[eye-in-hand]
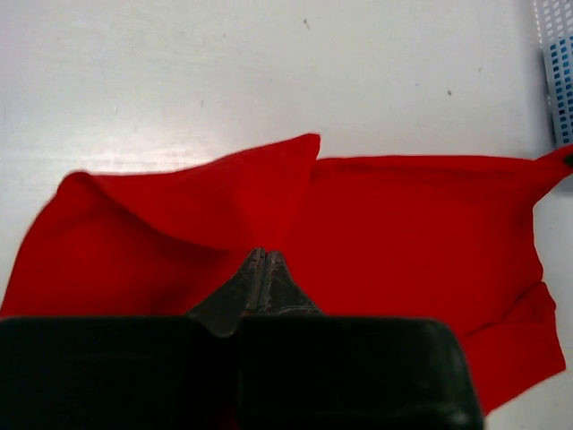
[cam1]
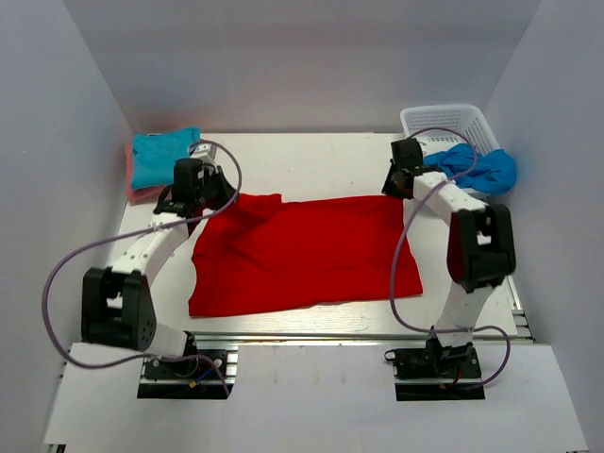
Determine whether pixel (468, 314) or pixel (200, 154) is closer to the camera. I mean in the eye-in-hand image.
pixel (200, 154)
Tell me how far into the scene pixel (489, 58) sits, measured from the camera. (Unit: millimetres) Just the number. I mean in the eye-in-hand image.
470
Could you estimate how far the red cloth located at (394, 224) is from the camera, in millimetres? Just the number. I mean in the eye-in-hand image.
373
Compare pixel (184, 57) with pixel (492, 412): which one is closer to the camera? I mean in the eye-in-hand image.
pixel (184, 57)
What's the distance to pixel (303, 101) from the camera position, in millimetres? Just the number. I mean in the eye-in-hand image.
337
